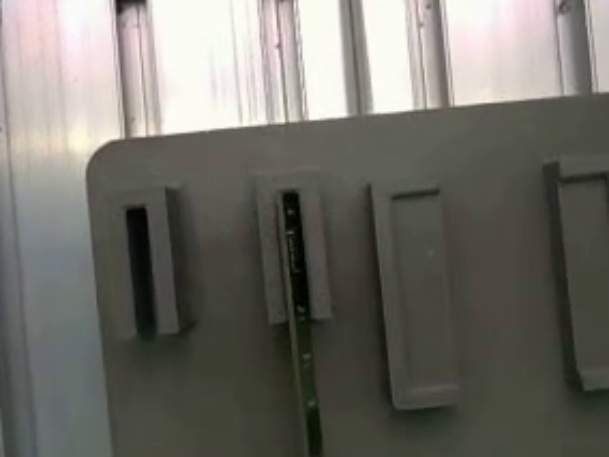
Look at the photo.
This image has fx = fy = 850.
- point (350, 230) depth: 8.7 in
- point (337, 402) camera range: 8.7 in
- range to point (567, 451): 8.7 in
- point (54, 421) z-depth: 9.0 in
- point (54, 421) to point (588, 123) dist: 6.4 in
